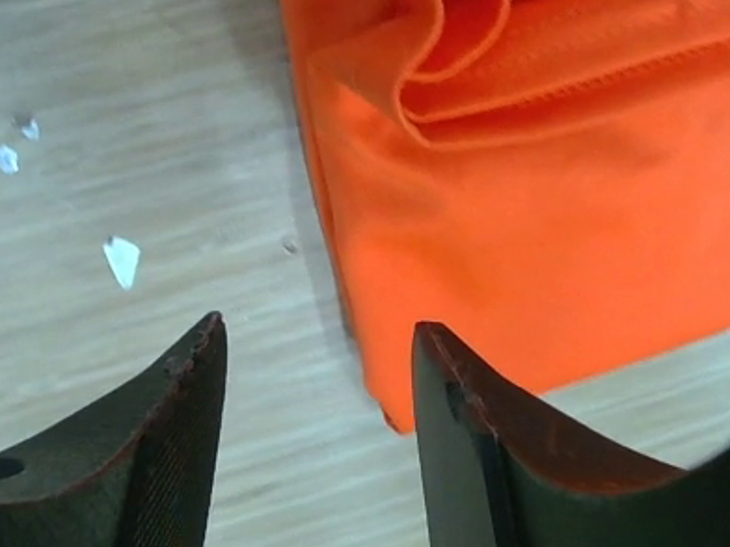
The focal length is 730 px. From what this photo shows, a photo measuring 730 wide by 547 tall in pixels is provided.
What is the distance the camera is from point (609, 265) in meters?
0.218

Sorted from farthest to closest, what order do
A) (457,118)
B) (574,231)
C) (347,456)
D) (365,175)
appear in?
(347,456) > (574,231) > (365,175) > (457,118)

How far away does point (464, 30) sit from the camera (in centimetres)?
15.0

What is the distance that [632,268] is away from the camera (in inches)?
8.74

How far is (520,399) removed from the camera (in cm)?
10.1

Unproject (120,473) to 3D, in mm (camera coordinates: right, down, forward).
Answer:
(-24, 20, 73)

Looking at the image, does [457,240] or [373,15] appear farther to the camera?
[457,240]

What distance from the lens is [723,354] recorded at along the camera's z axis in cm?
29.4

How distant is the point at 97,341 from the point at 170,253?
1.43 inches

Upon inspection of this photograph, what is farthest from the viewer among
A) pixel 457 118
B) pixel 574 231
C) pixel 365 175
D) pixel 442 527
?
pixel 574 231

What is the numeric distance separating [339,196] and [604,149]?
0.070 metres

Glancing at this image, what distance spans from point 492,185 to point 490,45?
4.3 cm

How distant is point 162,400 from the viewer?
0.098 meters

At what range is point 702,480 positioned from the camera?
0.042 metres

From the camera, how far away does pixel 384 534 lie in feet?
0.987

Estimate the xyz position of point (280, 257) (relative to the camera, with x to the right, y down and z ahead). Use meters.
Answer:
(-0.025, -0.005, 0.214)

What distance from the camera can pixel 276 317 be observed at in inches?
8.87

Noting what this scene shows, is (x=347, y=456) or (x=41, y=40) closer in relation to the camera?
(x=41, y=40)

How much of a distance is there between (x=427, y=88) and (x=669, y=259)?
0.372ft

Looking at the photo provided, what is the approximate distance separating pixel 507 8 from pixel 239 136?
0.077m

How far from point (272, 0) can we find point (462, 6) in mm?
48

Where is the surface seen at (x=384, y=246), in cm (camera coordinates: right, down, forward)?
(0.5, -0.7, 19.3)

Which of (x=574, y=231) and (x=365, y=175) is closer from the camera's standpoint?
(x=365, y=175)
